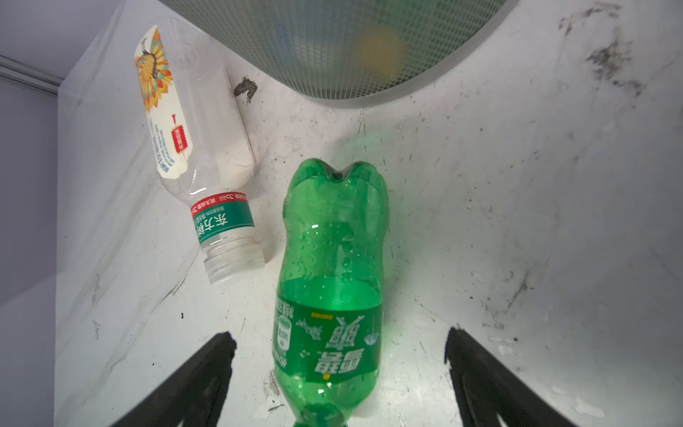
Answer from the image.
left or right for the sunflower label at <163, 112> left
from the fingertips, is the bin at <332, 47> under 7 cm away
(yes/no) No
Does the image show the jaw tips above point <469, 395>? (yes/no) Yes
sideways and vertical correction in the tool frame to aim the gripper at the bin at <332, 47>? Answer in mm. left by 4 and up by 100
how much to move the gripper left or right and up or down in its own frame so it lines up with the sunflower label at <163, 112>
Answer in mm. left by 130 and up by 68
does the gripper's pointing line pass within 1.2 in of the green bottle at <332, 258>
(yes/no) Yes
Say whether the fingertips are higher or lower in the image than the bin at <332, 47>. Lower
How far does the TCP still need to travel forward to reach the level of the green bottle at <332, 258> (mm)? 30
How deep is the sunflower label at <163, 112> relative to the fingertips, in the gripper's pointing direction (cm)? 12.3
